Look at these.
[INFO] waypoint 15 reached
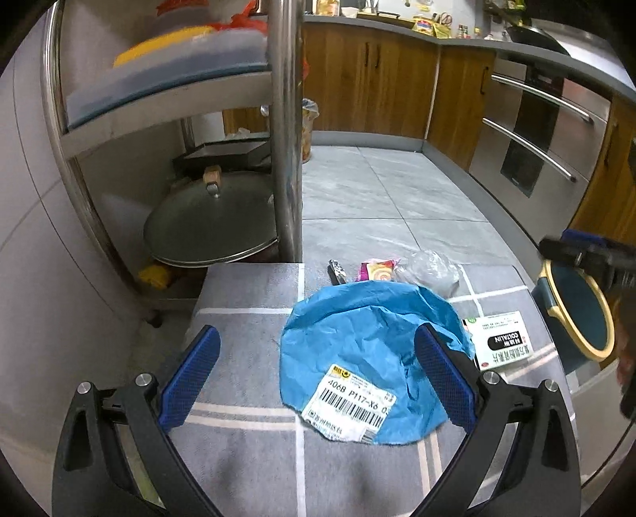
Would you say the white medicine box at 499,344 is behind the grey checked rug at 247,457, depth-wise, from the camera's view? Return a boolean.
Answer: true
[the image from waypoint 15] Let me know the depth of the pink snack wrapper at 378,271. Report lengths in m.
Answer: It's roughly 0.27 m from the lens.
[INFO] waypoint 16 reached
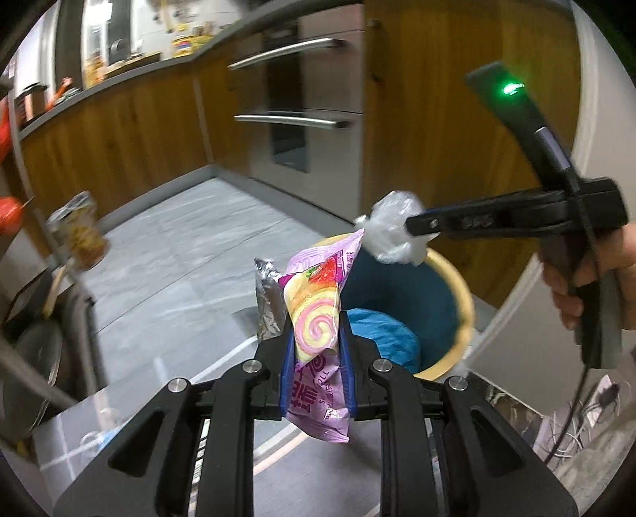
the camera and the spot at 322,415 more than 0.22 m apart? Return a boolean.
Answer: false
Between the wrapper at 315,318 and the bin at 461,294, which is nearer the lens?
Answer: The wrapper.
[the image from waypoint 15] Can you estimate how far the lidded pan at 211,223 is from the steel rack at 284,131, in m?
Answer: They're about 0.23 m apart.
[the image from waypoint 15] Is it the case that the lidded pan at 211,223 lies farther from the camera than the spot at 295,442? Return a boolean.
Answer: true
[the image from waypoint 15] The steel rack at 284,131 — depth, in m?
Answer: 0.24 m or so.
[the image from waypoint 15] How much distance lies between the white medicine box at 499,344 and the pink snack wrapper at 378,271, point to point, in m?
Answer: 0.18 m or so.
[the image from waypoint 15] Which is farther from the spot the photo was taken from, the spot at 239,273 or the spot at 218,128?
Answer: the spot at 218,128
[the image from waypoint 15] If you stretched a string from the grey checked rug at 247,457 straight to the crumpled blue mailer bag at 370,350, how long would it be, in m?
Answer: 0.16 m or so.
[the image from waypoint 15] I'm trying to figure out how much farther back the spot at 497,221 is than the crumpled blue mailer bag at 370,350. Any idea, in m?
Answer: by 0.58 m
